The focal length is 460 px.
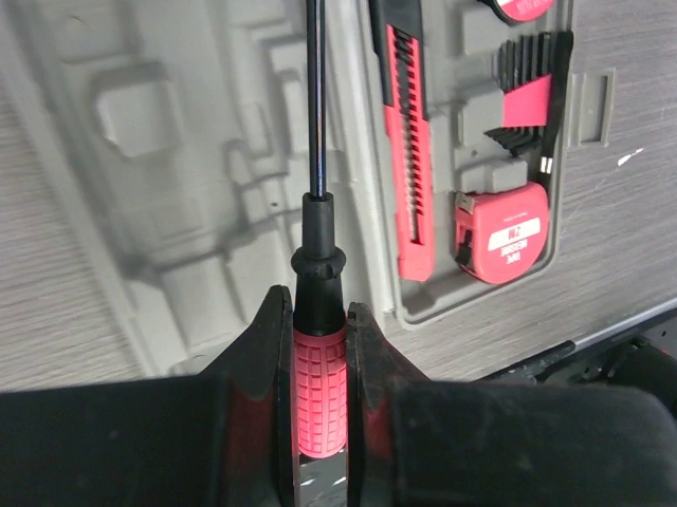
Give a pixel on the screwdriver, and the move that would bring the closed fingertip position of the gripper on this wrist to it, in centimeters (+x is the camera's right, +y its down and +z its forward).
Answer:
[321, 381], offset (-0.1, 1.8, -1.8)

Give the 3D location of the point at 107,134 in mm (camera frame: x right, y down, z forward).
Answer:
(-86, -44, 168)

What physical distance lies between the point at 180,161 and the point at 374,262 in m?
0.11

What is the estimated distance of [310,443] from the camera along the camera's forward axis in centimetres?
13.6

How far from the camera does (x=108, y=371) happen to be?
0.735 ft

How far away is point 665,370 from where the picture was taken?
379mm

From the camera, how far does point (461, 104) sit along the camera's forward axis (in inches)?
9.15

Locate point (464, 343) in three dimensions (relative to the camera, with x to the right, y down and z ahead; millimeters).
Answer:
(91, 65, 331)

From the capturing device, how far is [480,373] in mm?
352

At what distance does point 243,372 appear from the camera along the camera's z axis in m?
0.08

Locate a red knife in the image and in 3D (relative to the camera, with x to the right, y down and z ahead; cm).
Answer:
(409, 158), at (3.6, -4.8, 23.2)

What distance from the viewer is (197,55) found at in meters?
0.18

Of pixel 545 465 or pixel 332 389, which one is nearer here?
pixel 545 465

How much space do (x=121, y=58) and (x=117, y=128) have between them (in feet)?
0.09

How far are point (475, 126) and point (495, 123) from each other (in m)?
0.01

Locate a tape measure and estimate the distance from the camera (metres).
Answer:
[504, 231], 0.263 metres

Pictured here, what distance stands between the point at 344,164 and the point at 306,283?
10.0cm

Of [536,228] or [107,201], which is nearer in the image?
[107,201]

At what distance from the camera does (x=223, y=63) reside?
0.19 metres

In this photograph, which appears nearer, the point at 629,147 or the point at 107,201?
the point at 107,201
